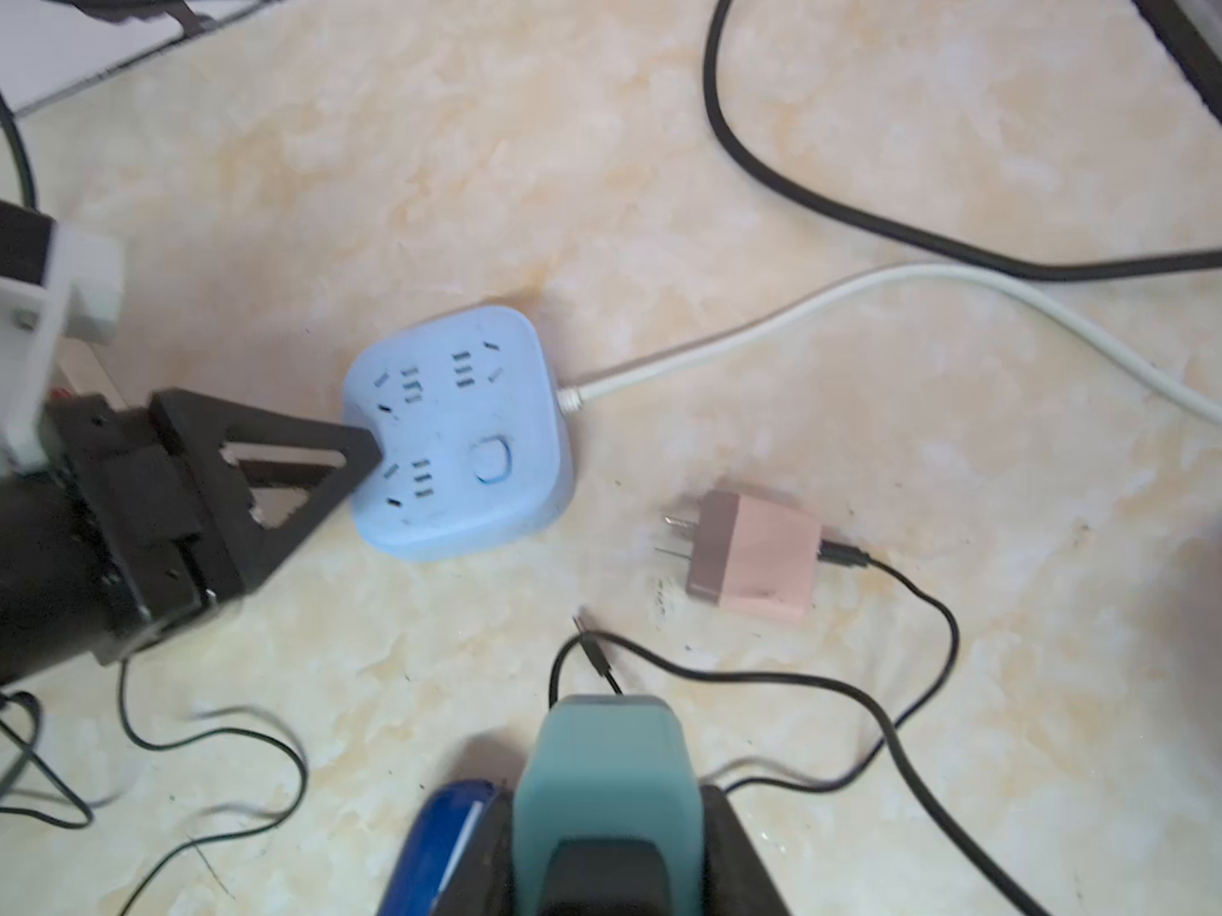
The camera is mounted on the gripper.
Which way, right or left in the camera view, would the pale blue power strip at (463, 447) need to slide to close the horizontal gap with the pink plug at (756, 558)?
right
Under the convention that brightness falls off with distance from the lens in a depth image, which object shows up more dimly, the pink plug at (756, 558) or the teal plug at (601, 751)?
the pink plug
Project the centers of the pink plug at (756, 558) and the pale blue power strip at (463, 447) onto the image's horizontal axis. Which end of the resulting interval, right or left, comes from the pink plug at (756, 558)?
right
If depth is the z coordinate along the optical axis, pointing away from the lens, is the depth of the teal plug at (601, 751) lower than that of the pale blue power strip at (463, 447)?
yes
